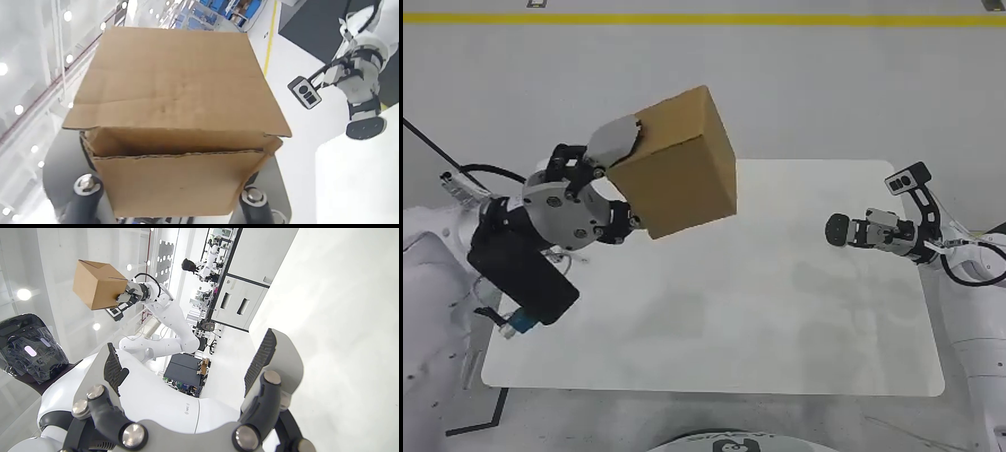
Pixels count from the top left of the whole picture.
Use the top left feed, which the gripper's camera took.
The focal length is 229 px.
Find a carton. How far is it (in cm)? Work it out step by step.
Location: (171, 112)
Opposite edges: (63, 122), (286, 122)
Apparent size = 286 − 63 = 223 px
Actual size ≈ 8.6 cm
Depth = focal length × actual size / apparent size = 229 × 8.6 / 223 = 8.8 cm
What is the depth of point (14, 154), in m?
6.692
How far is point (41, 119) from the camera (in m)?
6.983
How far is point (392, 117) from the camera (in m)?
0.588
